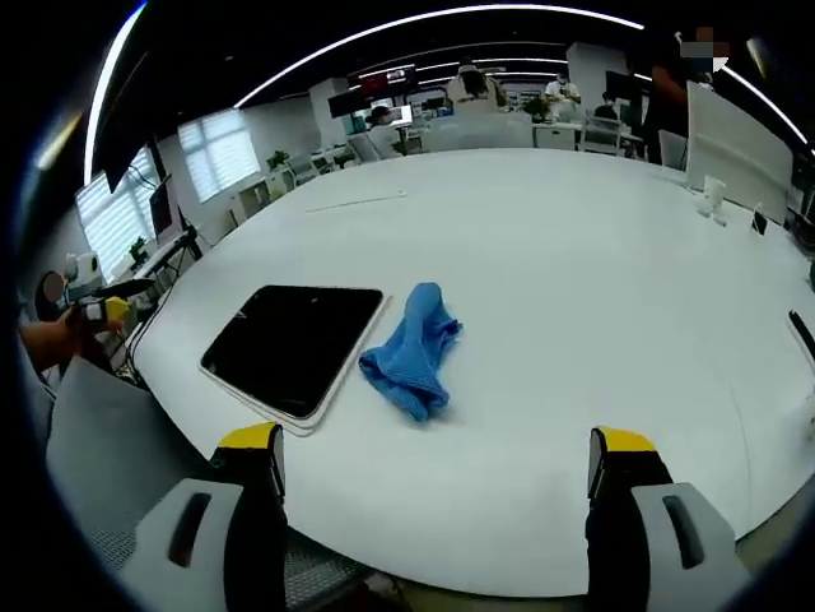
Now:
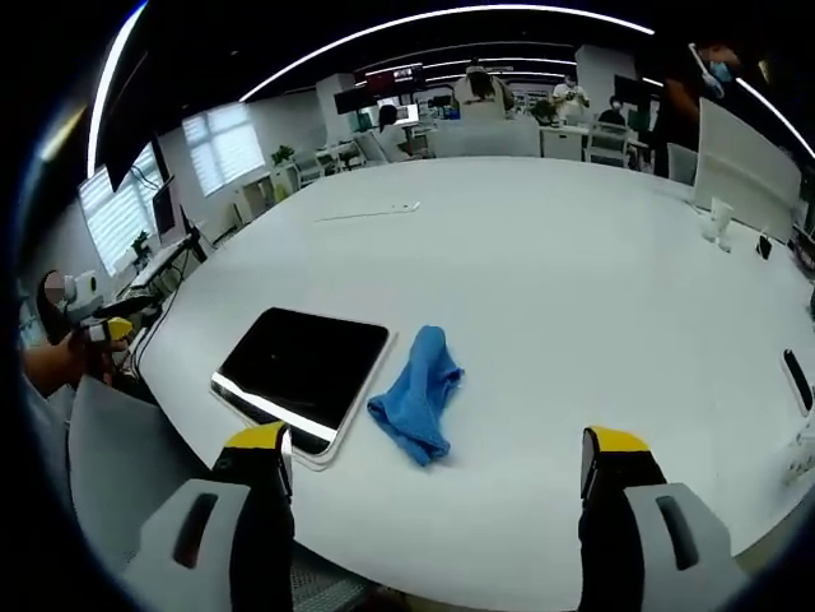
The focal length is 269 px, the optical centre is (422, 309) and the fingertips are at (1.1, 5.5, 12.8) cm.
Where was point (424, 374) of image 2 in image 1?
[419, 325]
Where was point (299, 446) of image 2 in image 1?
[286, 411]
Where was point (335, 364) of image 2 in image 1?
[327, 328]
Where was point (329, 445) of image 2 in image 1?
[317, 405]
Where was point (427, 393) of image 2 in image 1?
[422, 342]
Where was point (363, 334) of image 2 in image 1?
[357, 299]
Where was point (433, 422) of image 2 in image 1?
[429, 369]
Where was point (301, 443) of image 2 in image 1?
[288, 406]
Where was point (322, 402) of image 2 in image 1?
[313, 364]
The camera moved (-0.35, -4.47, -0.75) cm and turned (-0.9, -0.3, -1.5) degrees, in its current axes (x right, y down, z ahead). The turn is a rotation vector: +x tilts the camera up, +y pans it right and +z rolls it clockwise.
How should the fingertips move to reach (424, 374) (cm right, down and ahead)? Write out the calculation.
Match in image 1: (419, 325)
Lens distortion: small
With the camera's turn undone = (419, 325) rotated by (0.9, 0.3, 1.5) degrees = (420, 321)
Parallax in y = 321 - 374 = -53 px
Pixels from centre = 321 - 309 = 12 px
Depth = (focal length * move down - pixels from centre * move ahead) / parallax = (269 * (-4.47) - 12 * (-0.75)) / (-53) = (-1202.43 - (-9)) / (-53) = -1193.43 / (-53) = 22.5 cm
Right of the camera ≈ 0.2 cm
Down from the camera ≈ 5.6 cm
From the fingertips = (right, down, depth) - fingertips = (0.2, 5.6, 22.5) - (1.1, 5.5, 12.8) = (-0.9, 0.1, 9.7) cm
Between the fingers? no
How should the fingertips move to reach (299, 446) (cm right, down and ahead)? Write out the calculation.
Match in image 1: (286, 411)
Lens distortion: too large to triangulate
Depth ≈ 19.7 cm
Right of the camera ≈ -10.9 cm
Down from the camera ≈ 12.1 cm
From the fingertips = (right, down, depth) - fingertips = (-10.9, 12.1, 19.7) - (1.1, 5.5, 12.8) = (-12.0, 6.6, 6.9) cm
Between the fingers? no
